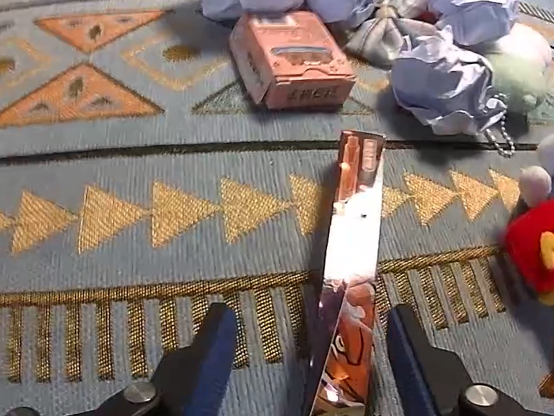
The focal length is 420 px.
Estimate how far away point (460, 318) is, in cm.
15.2
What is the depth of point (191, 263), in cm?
13.9
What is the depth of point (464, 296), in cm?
15.8
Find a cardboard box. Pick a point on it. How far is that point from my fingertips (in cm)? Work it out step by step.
Where the fingertips would meet: pixel (306, 316), depth ≈ 13.1 cm
Cardboard box: pixel (291, 63), depth ≈ 17.9 cm
Ahead = object depth − fingertip depth = 17.9 − 13.1 = 4.8 cm
Right of the fingertips ≈ -0.7 cm
Down from the fingertips ≈ -9.8 cm
Straight-line distance = √(ahead² + right² + down²) = √(4.8² + (-0.7)² + (-9.8)²) = 10.9 cm
